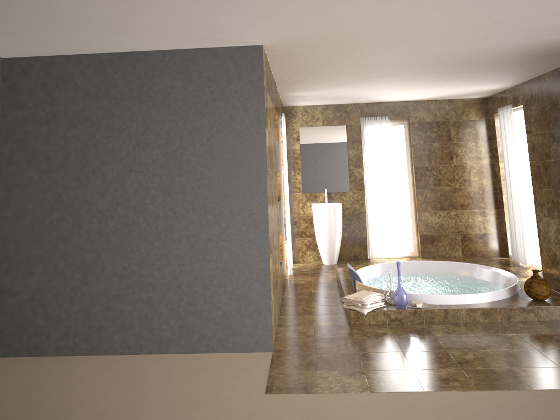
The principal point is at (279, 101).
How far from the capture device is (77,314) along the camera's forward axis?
3.85 m

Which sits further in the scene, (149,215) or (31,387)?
(149,215)

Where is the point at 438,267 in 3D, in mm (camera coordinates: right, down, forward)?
(2010, 2113, 6001)

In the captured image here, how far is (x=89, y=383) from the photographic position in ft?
10.7

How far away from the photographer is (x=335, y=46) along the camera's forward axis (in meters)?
4.24

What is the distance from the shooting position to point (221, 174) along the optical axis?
396 centimetres

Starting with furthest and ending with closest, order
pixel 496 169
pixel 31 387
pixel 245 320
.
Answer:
pixel 496 169
pixel 245 320
pixel 31 387

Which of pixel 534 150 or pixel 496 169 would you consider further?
pixel 496 169

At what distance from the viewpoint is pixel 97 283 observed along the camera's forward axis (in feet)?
12.7

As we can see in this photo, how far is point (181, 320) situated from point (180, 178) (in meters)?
1.13

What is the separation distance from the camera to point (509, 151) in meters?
6.86

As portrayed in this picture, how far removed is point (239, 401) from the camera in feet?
9.64

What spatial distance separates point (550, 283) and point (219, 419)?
4.51 metres

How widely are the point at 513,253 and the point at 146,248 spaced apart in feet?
17.9

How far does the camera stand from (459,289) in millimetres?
5131

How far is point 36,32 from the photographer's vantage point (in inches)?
140

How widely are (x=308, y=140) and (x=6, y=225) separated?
470cm

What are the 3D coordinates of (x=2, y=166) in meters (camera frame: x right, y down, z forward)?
(-2.39, 0.56, 4.07)

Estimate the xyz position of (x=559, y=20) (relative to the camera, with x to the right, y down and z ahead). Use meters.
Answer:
(2.20, -0.64, 3.73)

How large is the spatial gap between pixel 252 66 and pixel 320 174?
399cm

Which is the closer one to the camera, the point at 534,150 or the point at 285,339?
the point at 285,339

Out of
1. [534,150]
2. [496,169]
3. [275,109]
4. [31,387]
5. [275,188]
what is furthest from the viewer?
[496,169]

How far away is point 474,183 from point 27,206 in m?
6.33
